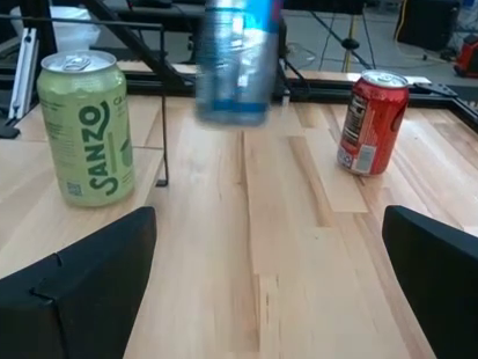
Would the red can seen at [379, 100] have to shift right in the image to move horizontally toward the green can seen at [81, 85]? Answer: no
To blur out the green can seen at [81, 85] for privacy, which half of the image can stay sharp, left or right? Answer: right
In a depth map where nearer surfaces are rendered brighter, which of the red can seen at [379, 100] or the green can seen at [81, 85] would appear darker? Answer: the red can
